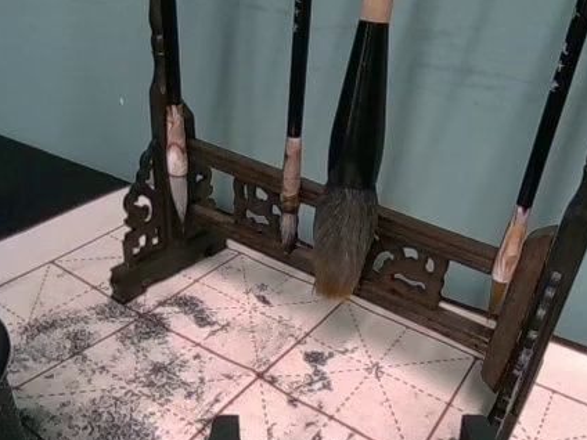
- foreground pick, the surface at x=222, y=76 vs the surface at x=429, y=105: The surface at x=429, y=105
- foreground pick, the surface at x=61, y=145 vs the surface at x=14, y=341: The surface at x=14, y=341
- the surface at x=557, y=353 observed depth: 337 mm
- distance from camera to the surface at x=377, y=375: 319 mm
